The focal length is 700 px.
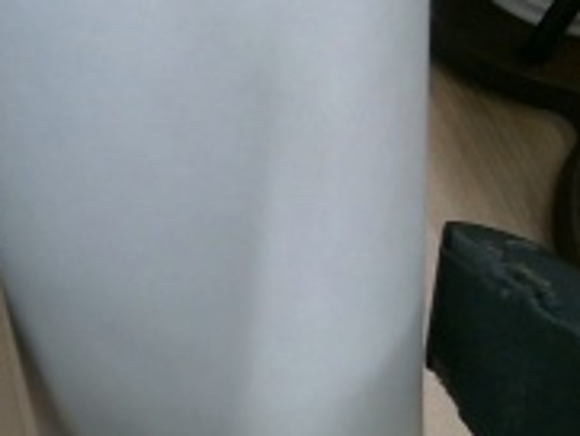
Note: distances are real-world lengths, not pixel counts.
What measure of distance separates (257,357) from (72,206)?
0.024 metres

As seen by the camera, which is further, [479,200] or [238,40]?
[479,200]

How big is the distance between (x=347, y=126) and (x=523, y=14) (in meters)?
0.150

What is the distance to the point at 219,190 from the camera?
0.212ft

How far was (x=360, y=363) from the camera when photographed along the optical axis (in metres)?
0.077

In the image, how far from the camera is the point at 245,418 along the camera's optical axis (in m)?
0.074

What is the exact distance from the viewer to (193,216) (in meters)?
0.065

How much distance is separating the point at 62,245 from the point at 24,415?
0.105 metres

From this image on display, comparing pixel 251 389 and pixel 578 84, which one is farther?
pixel 578 84

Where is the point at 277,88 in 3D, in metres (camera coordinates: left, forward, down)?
(0.001, 0.063, -0.012)

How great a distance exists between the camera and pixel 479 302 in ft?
0.274

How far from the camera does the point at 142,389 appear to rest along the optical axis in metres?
0.072

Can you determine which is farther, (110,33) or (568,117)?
(568,117)

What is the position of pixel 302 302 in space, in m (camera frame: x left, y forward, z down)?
(-0.001, 0.071, 0.009)

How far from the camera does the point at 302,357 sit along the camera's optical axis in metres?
0.073

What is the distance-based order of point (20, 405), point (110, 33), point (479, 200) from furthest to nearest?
point (479, 200), point (20, 405), point (110, 33)

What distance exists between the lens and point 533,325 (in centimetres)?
7.5

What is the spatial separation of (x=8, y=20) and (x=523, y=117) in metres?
0.169

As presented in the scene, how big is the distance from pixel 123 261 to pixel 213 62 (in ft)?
0.068

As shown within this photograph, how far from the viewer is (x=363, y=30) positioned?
2.64 inches

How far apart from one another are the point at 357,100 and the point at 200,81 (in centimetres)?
1.6

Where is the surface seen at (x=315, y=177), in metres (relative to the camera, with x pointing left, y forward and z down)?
(-0.002, 0.068, -0.004)

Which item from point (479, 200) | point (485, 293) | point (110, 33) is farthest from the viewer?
point (479, 200)
